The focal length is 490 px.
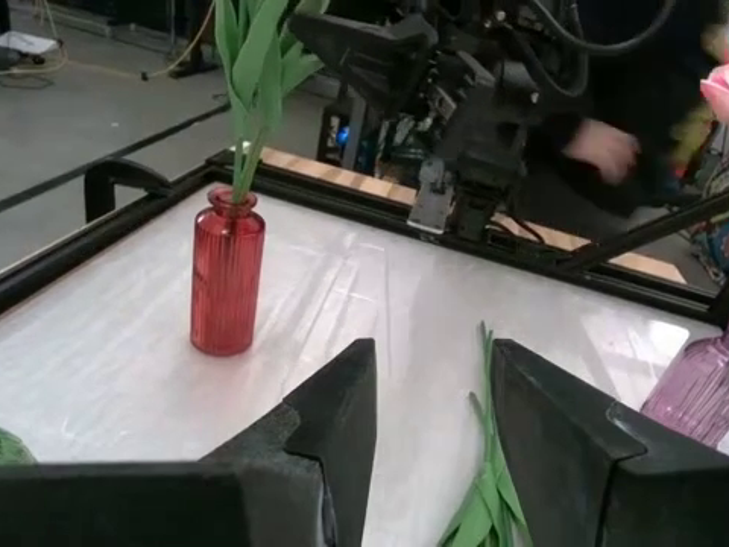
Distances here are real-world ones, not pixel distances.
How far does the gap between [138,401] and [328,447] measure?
34.0 cm

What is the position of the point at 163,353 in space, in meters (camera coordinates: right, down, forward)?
(-0.161, 0.064, 0.401)

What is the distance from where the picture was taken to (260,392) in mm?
385

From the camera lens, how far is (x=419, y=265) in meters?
0.61

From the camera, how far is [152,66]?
422.5 centimetres

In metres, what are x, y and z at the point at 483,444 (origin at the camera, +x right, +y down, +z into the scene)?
(0.095, 0.135, 0.383)

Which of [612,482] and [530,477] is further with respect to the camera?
[530,477]

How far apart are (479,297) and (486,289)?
0.079ft

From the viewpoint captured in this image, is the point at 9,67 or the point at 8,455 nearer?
the point at 8,455

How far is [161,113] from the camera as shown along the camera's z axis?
3.43 m

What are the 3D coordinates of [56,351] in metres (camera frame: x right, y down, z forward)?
(-0.231, 0.059, 0.379)

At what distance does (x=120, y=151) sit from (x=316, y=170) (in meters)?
2.42

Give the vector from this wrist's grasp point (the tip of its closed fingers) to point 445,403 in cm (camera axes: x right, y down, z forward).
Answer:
(5.4, 9.0, 30.5)

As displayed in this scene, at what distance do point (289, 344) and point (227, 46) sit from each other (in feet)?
0.82

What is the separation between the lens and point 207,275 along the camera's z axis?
37.3 cm

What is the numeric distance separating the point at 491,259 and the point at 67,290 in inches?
19.02

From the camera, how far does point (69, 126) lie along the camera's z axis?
2908 mm

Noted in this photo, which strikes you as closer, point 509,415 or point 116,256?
point 509,415

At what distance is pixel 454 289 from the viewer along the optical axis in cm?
57.6

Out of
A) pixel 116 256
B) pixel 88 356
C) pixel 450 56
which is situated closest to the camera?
pixel 450 56

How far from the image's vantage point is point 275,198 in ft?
2.25

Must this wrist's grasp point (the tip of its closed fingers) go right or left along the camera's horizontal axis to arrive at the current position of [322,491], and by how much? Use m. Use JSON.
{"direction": "left", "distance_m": 0.021}

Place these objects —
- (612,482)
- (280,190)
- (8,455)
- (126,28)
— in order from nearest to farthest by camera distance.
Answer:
(612,482) < (8,455) < (280,190) < (126,28)

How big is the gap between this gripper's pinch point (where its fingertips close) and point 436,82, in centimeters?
23.5

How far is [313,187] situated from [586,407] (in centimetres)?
67.5

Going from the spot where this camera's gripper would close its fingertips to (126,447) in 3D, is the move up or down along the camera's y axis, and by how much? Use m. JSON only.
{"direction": "down", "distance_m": 0.093}

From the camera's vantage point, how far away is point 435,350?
472mm
